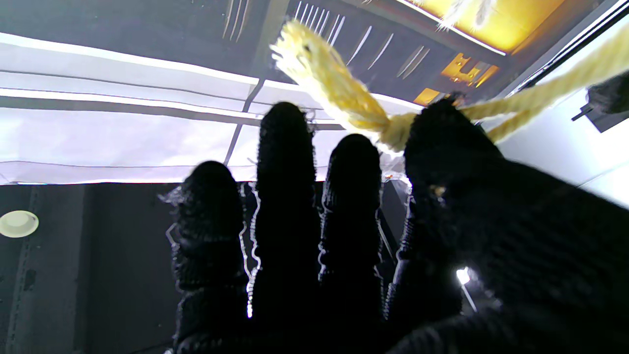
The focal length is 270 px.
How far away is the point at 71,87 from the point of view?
388 mm

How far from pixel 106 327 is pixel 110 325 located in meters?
0.020

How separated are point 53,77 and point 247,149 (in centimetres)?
35.1

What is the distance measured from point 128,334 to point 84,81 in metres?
1.567

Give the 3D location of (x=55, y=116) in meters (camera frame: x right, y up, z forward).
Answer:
(-0.404, 0.102, 0.416)

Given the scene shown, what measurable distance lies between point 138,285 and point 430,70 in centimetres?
179.2

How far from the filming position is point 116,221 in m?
1.597

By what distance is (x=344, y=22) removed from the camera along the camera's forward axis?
1.556 feet

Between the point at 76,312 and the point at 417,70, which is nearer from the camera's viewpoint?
the point at 417,70

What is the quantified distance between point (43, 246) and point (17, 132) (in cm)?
138.8

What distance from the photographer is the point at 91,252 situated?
1.470 metres

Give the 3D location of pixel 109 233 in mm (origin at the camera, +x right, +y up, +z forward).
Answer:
(-1182, -301, 1555)

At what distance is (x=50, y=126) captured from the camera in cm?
42.3

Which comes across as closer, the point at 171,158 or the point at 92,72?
the point at 92,72

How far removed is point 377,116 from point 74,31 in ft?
1.400

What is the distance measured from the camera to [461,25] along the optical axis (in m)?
0.570

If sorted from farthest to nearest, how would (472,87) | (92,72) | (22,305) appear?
(22,305)
(472,87)
(92,72)

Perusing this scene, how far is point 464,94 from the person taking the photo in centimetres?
78.8

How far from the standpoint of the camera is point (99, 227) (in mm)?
1534

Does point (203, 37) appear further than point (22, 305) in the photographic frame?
No

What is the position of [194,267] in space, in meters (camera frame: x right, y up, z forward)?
(-0.042, -0.031, 0.096)

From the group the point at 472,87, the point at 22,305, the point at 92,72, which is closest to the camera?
the point at 92,72

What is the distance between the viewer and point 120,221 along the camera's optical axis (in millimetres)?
1611
